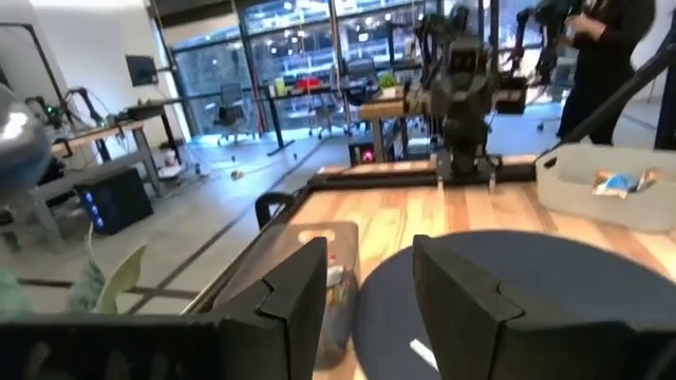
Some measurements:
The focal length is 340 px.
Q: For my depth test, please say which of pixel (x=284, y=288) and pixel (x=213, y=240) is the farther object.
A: pixel (x=213, y=240)
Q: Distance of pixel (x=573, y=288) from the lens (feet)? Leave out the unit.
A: 1.3
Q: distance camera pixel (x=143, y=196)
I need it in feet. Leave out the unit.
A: 10.4
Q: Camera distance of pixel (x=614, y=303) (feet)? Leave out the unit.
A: 1.2
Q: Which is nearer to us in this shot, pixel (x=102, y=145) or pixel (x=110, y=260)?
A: pixel (x=110, y=260)
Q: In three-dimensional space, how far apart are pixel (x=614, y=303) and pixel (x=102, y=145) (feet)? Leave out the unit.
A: 12.3
